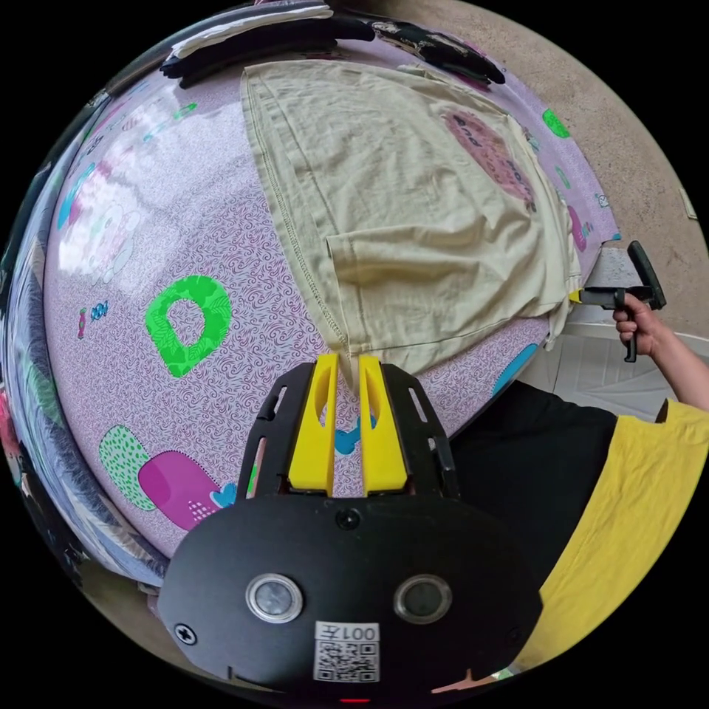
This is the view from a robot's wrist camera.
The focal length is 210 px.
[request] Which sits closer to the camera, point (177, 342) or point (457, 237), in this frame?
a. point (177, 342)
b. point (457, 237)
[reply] a
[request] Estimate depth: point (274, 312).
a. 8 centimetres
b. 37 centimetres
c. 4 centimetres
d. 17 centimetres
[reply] d
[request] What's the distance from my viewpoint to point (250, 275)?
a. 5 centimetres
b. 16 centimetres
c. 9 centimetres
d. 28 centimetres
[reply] b
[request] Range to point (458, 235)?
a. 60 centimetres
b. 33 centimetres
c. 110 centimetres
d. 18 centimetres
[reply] d
